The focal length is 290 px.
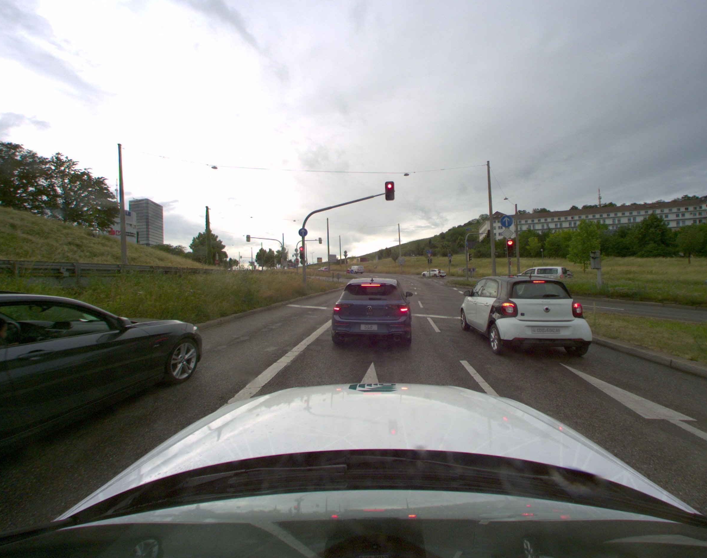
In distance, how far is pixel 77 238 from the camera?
30381 mm

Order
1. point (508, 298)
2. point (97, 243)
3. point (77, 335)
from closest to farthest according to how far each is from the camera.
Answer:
point (77, 335) < point (508, 298) < point (97, 243)

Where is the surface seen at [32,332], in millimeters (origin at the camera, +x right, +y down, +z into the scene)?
(-3456, 566, 3309)

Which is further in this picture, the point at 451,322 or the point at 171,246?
the point at 171,246

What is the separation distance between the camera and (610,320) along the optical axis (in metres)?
8.50

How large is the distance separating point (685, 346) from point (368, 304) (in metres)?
5.97

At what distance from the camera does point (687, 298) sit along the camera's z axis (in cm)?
1368

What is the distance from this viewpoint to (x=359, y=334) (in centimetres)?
579

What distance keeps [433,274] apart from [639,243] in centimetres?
6900

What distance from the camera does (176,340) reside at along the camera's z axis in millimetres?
4226

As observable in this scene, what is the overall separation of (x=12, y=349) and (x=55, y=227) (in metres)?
38.3

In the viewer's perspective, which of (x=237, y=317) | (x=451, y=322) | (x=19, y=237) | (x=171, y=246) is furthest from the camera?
(x=171, y=246)

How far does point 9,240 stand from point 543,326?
33.1 meters

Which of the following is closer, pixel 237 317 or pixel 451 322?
pixel 451 322

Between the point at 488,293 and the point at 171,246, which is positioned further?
the point at 171,246

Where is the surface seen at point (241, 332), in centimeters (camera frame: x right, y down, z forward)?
(-293, 138, 780)

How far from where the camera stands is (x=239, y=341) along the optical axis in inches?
263

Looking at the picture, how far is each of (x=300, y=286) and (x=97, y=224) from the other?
40926 millimetres

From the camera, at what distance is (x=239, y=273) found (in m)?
13.3

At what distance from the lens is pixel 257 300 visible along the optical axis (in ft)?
41.5

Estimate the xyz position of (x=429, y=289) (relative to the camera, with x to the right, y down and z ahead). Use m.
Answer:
(6.40, 0.89, 24.01)

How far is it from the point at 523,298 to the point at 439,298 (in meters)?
12.2

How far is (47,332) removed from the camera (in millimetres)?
3222
